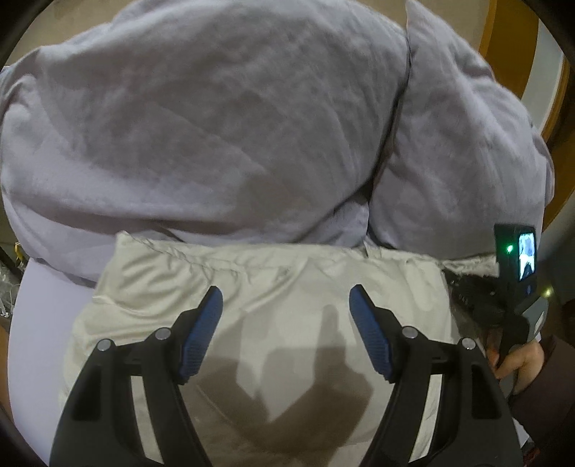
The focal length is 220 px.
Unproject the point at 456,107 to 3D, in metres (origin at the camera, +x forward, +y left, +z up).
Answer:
(0.163, -0.193, 0.143)

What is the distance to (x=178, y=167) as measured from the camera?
177 millimetres

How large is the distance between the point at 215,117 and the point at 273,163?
0.247ft

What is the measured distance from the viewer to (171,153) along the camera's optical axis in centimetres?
16.5

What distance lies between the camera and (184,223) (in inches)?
9.20

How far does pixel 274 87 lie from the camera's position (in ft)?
0.503

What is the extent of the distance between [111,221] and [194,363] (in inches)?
9.28

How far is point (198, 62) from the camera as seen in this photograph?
111mm

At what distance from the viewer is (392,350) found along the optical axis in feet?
0.218

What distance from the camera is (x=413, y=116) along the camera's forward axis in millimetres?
199

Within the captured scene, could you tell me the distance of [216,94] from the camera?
136 mm

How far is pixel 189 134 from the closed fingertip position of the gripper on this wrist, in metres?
0.143

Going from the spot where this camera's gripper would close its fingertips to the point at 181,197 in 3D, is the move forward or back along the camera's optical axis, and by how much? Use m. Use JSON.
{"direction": "forward", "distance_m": 0.071}

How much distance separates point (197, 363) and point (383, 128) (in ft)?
0.937

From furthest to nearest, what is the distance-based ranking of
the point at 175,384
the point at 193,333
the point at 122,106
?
the point at 122,106
the point at 193,333
the point at 175,384

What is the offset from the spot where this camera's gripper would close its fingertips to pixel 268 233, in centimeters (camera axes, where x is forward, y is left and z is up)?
(14.0, 2.3, 3.5)

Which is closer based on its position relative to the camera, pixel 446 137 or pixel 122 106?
pixel 122 106

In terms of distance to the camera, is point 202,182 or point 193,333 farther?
point 202,182

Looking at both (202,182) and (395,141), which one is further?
(395,141)

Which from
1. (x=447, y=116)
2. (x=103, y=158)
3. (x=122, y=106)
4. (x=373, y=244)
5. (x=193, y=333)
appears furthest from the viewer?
(x=373, y=244)

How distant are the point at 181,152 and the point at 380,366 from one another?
0.201 m

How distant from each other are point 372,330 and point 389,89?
250mm

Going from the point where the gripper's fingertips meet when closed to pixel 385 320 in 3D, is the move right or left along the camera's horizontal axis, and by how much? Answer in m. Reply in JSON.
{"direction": "right", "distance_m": 0.041}

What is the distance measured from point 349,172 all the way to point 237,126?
0.473 feet

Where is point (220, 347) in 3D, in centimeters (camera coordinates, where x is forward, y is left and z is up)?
(14.1, 4.8, -8.3)

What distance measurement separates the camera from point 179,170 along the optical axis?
0.180 metres

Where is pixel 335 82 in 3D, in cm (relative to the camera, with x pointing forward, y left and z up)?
(17.4, -4.7, 14.6)
